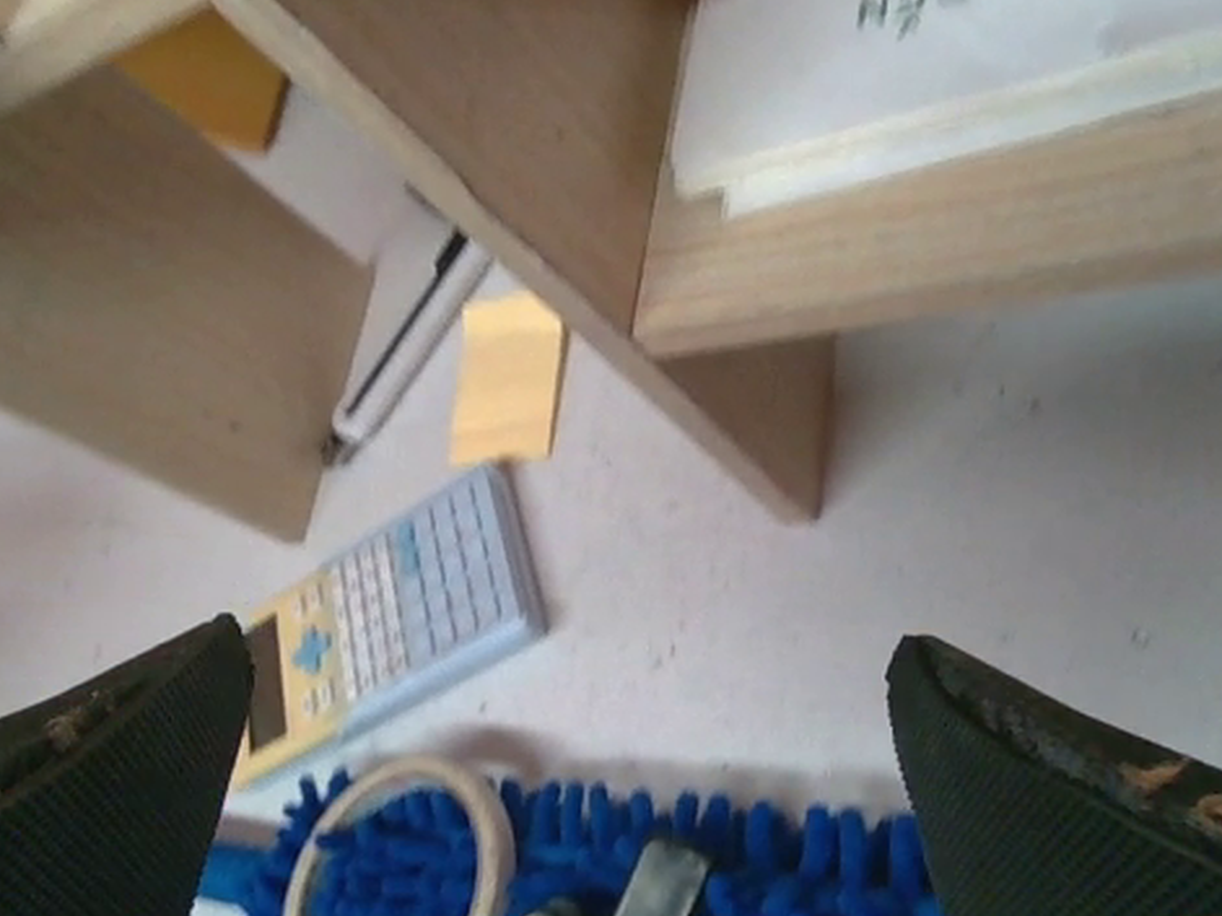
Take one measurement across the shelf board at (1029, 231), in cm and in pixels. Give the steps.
True size ~ 3.0 cm
Edge pixels: (1014, 149), (1042, 297)
Size in the image = sqrt((1042 - 1014)**2 + (297 - 149)**2) = 151 px
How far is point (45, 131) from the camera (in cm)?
38.1
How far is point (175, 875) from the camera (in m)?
0.122
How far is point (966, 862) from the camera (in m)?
0.120
